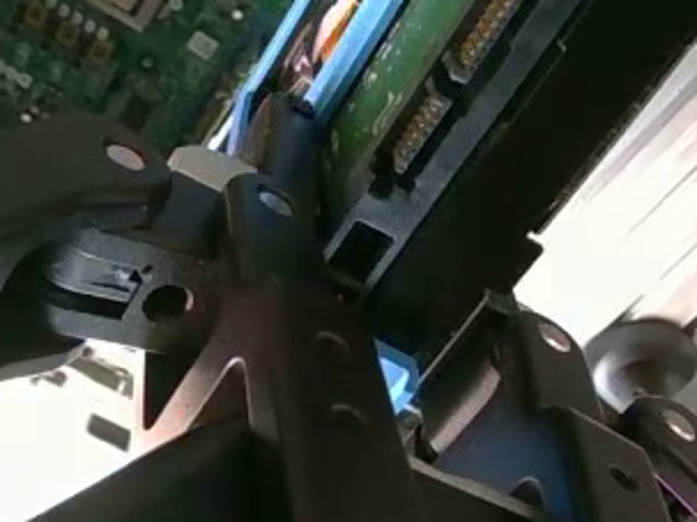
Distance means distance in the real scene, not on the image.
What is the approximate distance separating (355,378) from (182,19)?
40.4 cm

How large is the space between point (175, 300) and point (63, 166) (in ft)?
0.074

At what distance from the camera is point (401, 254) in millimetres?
129

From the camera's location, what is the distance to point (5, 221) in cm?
9.1

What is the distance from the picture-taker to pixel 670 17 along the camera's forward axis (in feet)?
0.366

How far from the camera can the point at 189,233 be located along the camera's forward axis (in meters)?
0.113

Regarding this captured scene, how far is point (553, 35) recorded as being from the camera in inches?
4.48

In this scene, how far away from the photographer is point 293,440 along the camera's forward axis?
0.078 metres

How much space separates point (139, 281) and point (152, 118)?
397mm

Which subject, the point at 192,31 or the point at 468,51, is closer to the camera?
the point at 468,51

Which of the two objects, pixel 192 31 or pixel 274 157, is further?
pixel 192 31

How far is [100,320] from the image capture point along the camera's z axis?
10.9 centimetres

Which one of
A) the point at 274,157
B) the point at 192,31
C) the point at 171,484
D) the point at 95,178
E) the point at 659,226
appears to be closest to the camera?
the point at 171,484

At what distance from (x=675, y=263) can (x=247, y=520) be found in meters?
0.531

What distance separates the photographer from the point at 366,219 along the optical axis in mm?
127

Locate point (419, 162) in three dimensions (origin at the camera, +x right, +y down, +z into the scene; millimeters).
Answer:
(10, -13, 125)

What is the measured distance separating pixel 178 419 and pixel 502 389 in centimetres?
4.3

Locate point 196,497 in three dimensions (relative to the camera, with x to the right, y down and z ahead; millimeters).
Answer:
(-13, 20, 76)

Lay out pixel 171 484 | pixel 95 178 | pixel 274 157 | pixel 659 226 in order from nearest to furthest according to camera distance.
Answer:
1. pixel 171 484
2. pixel 95 178
3. pixel 274 157
4. pixel 659 226

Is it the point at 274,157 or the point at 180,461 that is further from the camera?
the point at 274,157

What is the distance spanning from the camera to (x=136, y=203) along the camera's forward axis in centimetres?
10.6

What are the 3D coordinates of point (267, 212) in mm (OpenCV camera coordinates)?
(-10, -6, 116)
